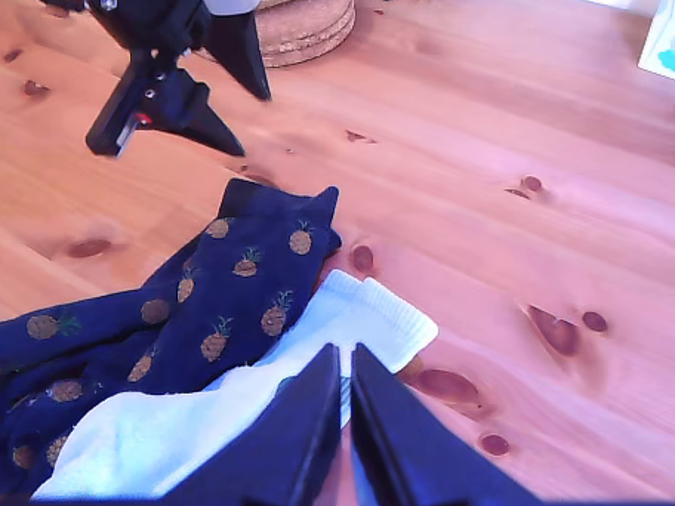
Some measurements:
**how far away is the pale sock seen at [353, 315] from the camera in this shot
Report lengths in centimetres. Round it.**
40

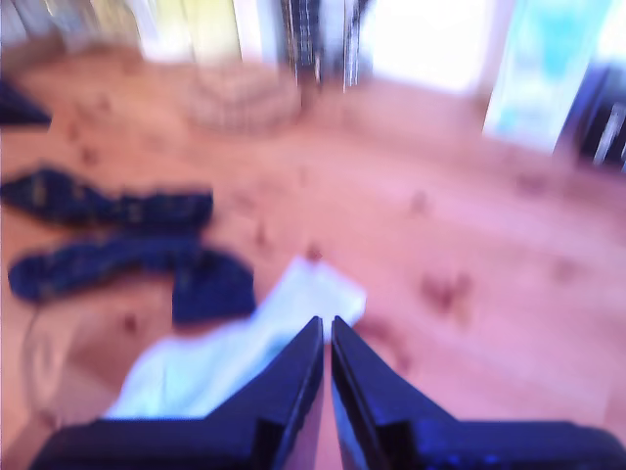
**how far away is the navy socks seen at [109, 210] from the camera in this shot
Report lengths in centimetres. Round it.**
48

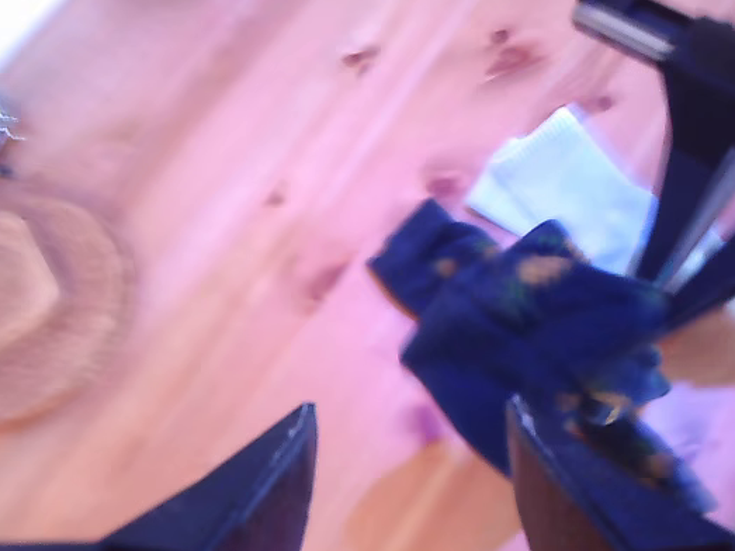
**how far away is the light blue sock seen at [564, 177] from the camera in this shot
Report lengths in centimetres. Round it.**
48

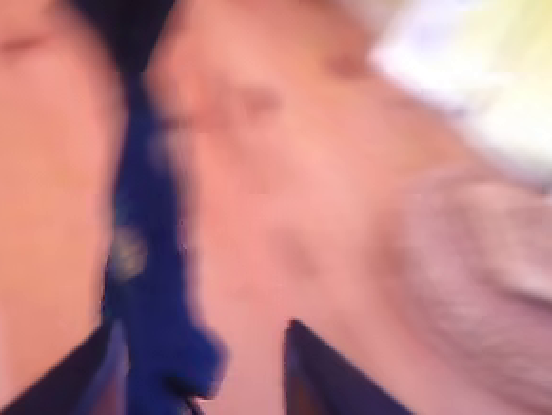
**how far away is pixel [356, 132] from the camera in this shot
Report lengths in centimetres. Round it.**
67

